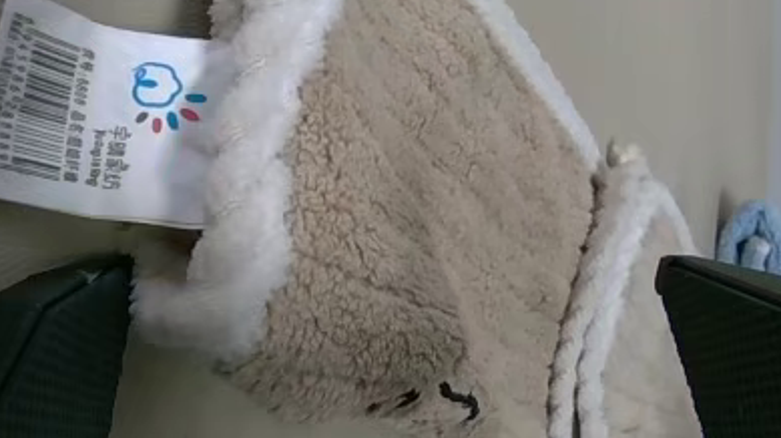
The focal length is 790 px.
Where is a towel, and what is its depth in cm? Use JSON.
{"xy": [450, 199], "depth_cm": 15.6}
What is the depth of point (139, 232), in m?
0.108
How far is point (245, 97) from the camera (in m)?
0.093
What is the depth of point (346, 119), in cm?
11.9
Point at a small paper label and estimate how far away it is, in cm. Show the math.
Pixel: (95, 113)
Edges: (79, 213), (117, 28)
Size in the image = √((117 − 79)² + (213 − 28)²) = 189 px
Physical size ≈ 2.5 cm
Distance from the camera = focal length × physical size / size in the image = 790 × 2.5 / 189 = 10.4 cm
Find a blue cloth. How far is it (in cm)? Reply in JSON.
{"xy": [753, 240], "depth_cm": 51.7}
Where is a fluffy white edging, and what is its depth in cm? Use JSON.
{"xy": [209, 310], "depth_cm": 8.7}
